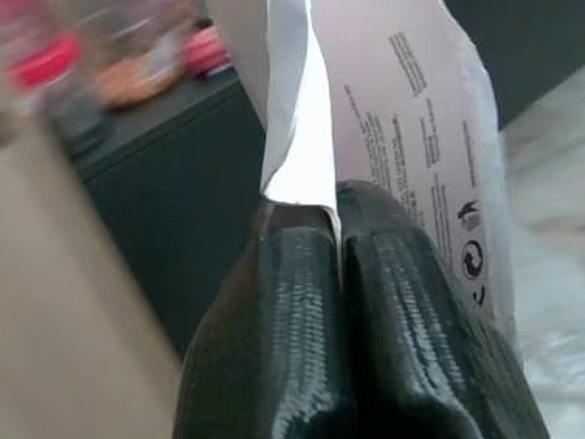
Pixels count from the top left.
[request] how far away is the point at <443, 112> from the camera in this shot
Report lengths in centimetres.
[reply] 11.5
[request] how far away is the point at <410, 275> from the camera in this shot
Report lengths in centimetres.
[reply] 6.6
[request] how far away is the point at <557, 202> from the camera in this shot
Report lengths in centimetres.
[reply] 94.6
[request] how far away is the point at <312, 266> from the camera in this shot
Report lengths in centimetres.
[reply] 6.6
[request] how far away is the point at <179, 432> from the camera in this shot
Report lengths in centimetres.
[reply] 6.3
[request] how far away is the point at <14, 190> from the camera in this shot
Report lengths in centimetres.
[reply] 31.0
